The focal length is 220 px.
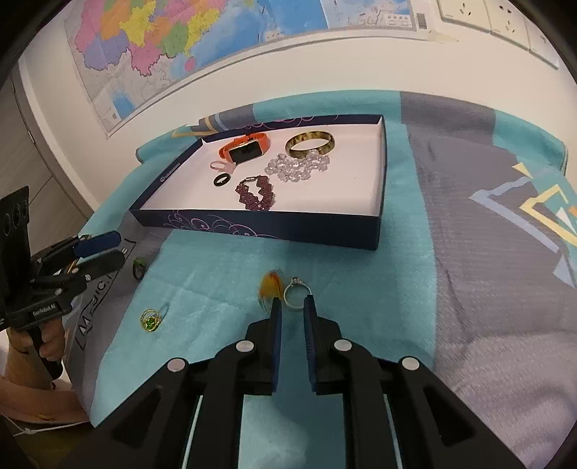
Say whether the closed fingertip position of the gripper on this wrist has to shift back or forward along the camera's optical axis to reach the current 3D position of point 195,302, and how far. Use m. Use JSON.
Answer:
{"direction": "forward", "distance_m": 0.028}

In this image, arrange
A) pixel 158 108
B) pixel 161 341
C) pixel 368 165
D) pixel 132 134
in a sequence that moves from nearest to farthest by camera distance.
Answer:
pixel 161 341, pixel 368 165, pixel 158 108, pixel 132 134

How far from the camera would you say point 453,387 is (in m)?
0.07

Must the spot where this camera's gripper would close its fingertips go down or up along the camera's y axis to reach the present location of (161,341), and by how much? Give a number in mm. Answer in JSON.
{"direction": "down", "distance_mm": 35}

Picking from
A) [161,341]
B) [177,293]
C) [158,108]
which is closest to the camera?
[161,341]

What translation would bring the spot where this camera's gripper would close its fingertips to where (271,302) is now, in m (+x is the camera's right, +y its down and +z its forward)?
(-0.013, -0.003, 0.007)

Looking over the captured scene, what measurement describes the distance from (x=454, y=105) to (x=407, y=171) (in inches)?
7.77

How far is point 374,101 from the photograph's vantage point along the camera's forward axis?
0.27 metres

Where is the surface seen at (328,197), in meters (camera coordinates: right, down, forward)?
(0.034, -0.046, 0.188)

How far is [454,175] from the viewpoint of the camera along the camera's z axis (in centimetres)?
16.4

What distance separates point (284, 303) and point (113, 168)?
37.92 inches

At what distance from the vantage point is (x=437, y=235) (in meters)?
0.14

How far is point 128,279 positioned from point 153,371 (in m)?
0.12

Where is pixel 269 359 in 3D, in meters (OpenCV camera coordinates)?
(-0.008, 0.041, 0.074)

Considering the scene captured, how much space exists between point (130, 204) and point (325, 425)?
1.413 feet

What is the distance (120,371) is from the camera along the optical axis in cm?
12.8

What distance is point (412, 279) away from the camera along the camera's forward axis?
0.12 metres

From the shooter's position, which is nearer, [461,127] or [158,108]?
[461,127]

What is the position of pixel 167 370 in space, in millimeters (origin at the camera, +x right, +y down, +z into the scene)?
(-43, 42, 60)

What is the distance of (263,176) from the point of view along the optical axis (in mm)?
232

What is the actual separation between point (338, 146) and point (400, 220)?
13.4cm

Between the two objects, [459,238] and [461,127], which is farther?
[461,127]

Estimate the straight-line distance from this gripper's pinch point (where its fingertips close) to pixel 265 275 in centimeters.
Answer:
3.5

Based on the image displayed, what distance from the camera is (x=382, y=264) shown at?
13.6 cm

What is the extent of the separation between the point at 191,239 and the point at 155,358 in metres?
0.12

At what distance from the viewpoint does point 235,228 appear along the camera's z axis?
0.18 meters

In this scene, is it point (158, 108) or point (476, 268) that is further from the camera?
point (158, 108)
